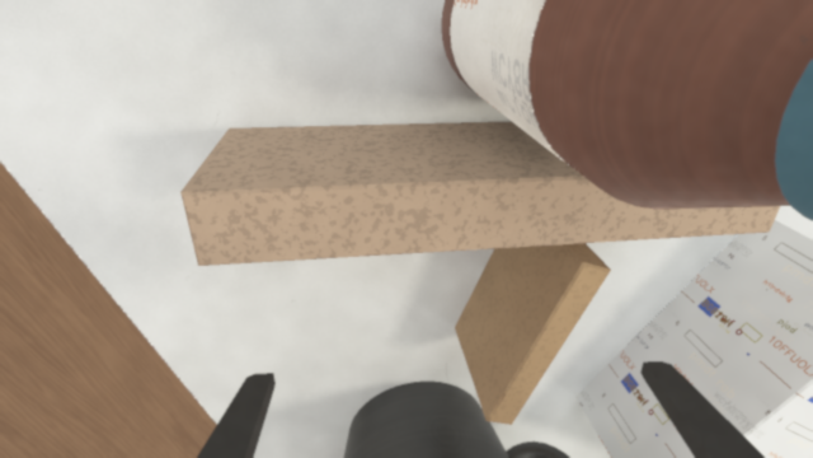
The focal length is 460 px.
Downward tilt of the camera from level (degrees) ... 61
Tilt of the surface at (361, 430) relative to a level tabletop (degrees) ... 80
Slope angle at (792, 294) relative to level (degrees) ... 90
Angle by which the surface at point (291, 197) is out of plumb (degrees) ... 88
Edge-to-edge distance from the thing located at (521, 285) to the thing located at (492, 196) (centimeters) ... 0.9
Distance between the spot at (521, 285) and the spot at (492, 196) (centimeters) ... 6.2
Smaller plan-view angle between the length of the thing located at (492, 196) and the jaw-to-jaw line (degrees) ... 2
